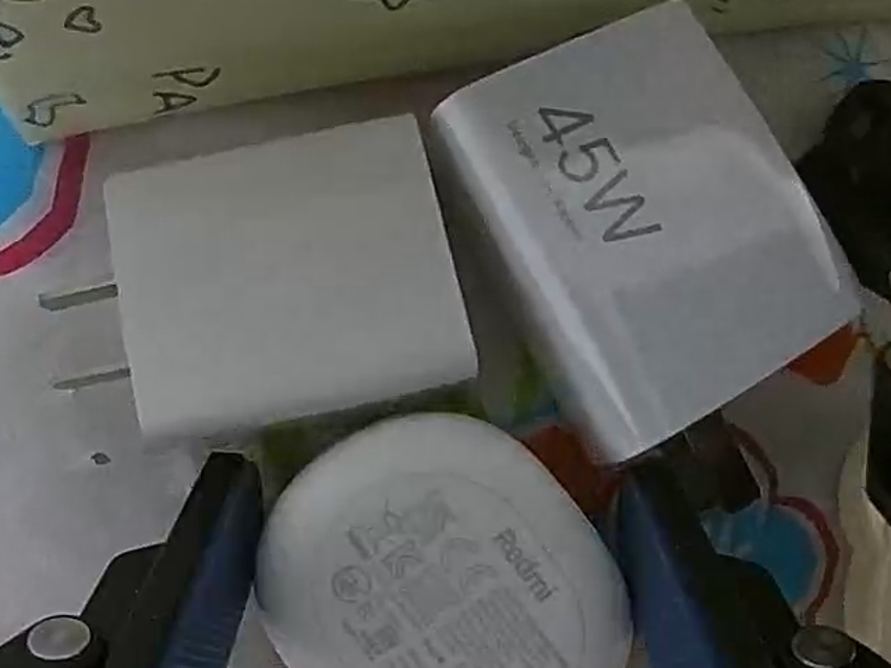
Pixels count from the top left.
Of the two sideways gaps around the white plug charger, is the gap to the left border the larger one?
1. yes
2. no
2
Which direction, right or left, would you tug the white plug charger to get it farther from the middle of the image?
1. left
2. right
1
